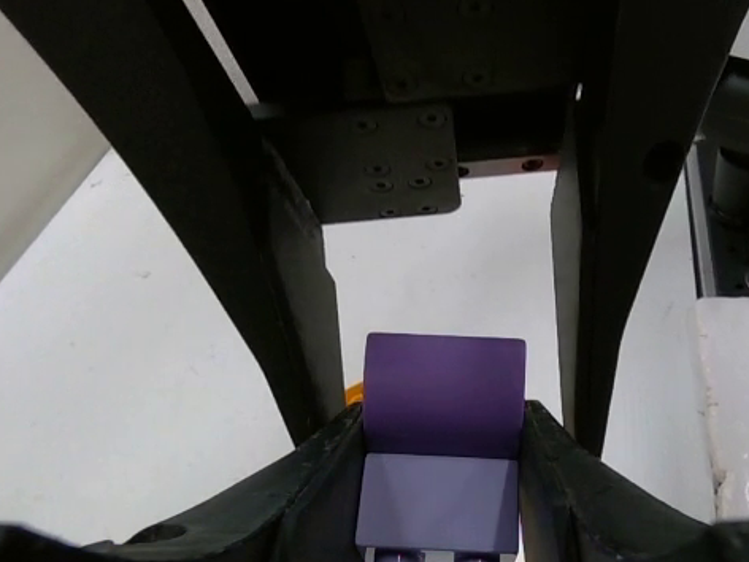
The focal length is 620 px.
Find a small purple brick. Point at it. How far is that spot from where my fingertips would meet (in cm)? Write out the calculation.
Where the fingertips would meet: pixel (442, 413), depth: about 14.9 cm
Small purple brick: pixel (446, 396), depth: about 12.4 cm
Forward = object depth - fingertip depth = 12.4 - 14.9 = -2.5 cm
Right of the fingertips: about 0.2 cm
Down from the fingertips: about -0.6 cm
Distance = sqrt(forward^2 + right^2 + down^2) = sqrt((-2.5)^2 + 0.2^2 + (-0.6)^2) = 2.6 cm
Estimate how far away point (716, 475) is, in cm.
38.5
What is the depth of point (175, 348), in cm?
54.4
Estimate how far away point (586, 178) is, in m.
0.115
